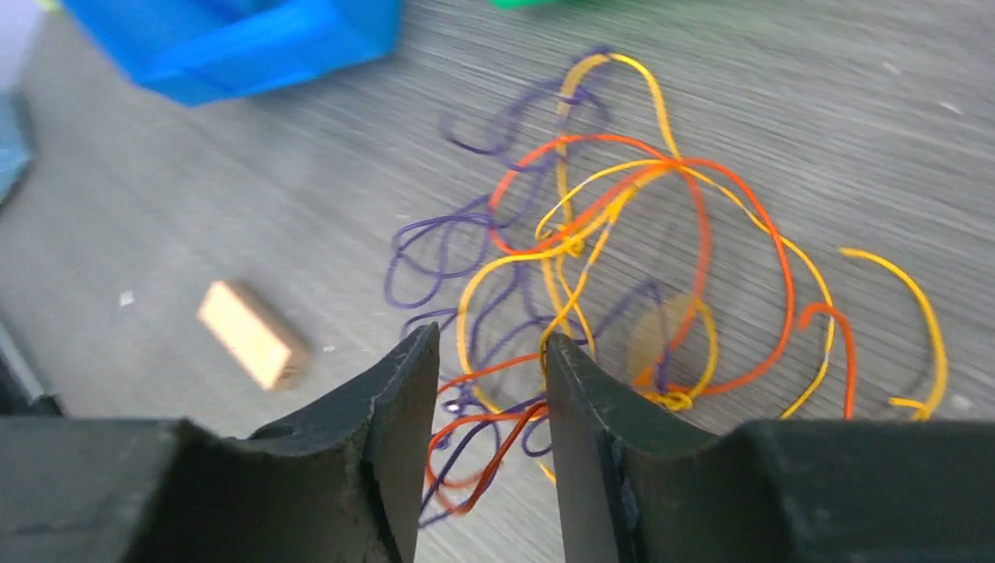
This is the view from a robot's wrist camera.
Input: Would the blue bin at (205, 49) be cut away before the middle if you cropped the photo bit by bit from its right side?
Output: No
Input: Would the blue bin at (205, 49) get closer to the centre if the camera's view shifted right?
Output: No
